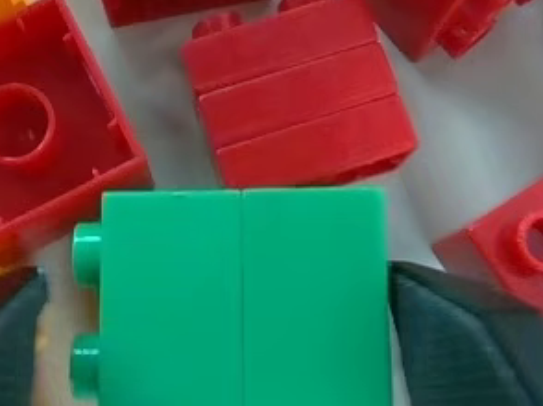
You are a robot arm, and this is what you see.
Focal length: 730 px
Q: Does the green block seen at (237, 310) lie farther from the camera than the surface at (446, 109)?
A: no
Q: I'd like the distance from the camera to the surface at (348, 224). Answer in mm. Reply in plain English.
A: The z-distance from the camera to the surface at (348, 224) is 100 mm.
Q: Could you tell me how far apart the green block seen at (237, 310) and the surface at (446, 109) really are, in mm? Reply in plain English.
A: The straight-line distance between the green block seen at (237, 310) and the surface at (446, 109) is 59 mm.
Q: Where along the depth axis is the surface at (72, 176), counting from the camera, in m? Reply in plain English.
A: The surface at (72, 176) sits 0.112 m from the camera.
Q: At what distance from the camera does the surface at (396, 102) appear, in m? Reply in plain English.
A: The distance between the lens and the surface at (396, 102) is 0.117 m.
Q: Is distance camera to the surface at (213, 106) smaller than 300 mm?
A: yes
